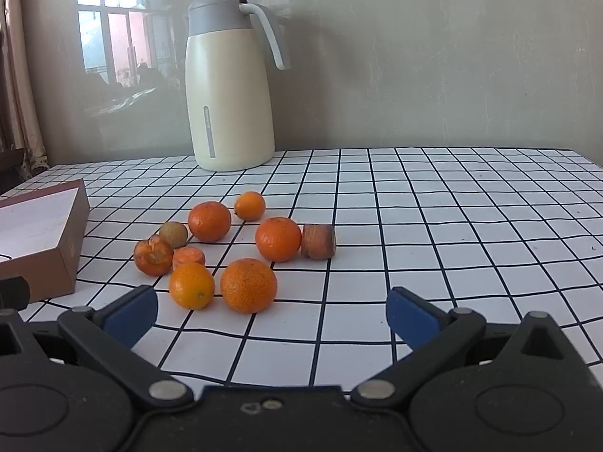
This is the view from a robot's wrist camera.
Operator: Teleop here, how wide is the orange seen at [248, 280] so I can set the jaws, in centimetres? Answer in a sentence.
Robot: To fit around the orange seen at [248, 280], the fingers should spread 4.0 centimetres.
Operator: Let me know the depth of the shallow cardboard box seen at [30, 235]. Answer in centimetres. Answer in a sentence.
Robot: The depth of the shallow cardboard box seen at [30, 235] is 38.5 centimetres.
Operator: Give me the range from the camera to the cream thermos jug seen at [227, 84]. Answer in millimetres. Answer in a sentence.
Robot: The depth of the cream thermos jug seen at [227, 84] is 493 millimetres.
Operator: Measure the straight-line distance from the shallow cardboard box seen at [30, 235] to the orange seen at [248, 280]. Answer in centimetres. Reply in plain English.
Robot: Straight-line distance, the shallow cardboard box seen at [30, 235] to the orange seen at [248, 280]: 34.1 centimetres.
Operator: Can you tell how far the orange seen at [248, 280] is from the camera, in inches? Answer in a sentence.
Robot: From the lens, the orange seen at [248, 280] is about 9.2 inches away.
